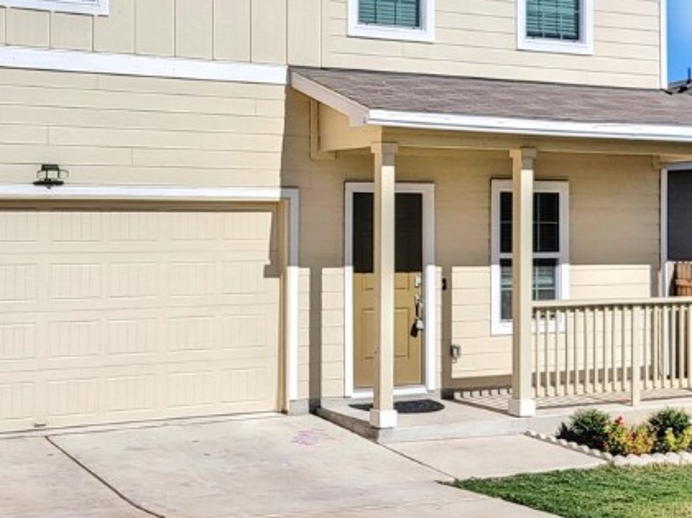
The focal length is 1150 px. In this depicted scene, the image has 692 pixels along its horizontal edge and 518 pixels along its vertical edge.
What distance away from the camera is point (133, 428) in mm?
11180

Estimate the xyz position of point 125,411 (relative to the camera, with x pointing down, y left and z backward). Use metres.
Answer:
(1.49, 2.16, -11.26)

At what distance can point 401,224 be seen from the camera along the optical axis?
498 inches

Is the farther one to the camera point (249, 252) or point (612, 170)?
point (612, 170)

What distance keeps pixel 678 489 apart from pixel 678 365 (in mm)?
3642

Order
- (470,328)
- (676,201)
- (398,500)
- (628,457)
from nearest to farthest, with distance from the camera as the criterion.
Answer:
(398,500)
(628,457)
(470,328)
(676,201)

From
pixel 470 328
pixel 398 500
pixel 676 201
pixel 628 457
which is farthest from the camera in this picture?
pixel 676 201

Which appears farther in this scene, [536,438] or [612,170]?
[612,170]

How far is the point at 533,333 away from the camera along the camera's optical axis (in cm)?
1199

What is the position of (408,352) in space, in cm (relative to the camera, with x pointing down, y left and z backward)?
(101, -66, -1276)

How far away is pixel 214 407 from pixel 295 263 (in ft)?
5.48

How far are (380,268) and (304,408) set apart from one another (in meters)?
2.03

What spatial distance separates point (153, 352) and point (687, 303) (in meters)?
5.84

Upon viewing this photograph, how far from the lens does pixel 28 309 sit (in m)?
10.7

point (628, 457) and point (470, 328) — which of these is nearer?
point (628, 457)

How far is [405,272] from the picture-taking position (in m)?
12.7

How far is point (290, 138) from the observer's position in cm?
1191

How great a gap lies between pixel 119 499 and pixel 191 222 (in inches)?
139

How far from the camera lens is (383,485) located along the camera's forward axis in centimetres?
950

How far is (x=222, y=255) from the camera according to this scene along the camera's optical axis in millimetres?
11681

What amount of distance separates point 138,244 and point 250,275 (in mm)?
1269

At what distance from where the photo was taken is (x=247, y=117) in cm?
1166

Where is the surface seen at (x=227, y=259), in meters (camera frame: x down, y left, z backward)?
(0.00, 1.21, -11.71)
